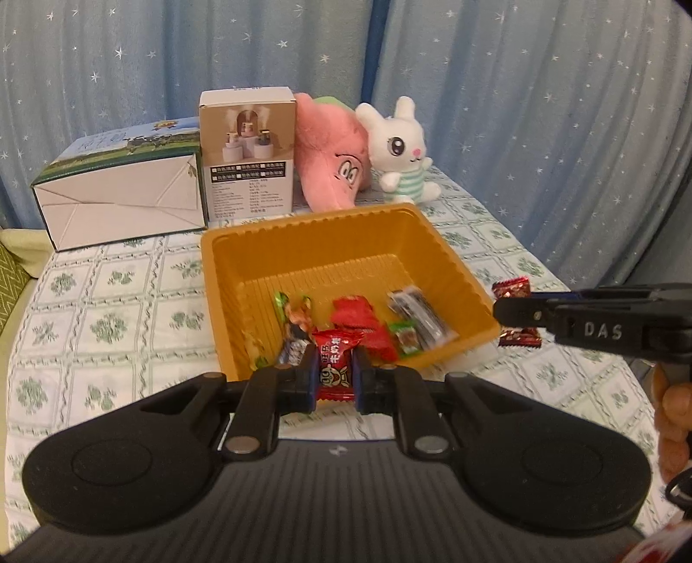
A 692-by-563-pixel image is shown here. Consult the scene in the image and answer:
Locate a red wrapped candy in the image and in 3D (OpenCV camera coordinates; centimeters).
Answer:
[333,368], at (-0.2, 4.4, 14.7)

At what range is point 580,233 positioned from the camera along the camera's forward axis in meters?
0.930

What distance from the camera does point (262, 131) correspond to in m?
0.401

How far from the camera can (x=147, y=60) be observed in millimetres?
513

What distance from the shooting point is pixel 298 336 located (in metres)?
0.304

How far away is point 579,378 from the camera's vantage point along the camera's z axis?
1.038 ft

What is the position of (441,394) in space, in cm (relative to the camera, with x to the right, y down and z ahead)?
(3.2, 3.7, 9.0)

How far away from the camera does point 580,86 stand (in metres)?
0.572

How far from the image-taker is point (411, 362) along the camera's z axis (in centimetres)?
25.6

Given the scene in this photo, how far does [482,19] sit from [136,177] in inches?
30.40

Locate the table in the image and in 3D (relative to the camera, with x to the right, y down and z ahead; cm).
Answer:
[125, 303], at (-25.7, 3.5, 32.9)

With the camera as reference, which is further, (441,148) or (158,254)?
(441,148)

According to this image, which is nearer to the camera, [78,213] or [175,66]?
[78,213]

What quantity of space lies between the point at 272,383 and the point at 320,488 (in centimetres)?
4.6

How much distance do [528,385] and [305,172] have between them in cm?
42.8

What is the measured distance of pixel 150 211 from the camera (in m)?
0.399

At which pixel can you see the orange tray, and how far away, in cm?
(450, 263), 35.6 cm

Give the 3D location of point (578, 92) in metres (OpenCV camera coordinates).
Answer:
(0.659, -0.494, 0.588)

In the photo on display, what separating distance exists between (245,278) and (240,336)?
99 millimetres

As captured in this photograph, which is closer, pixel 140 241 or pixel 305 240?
pixel 305 240
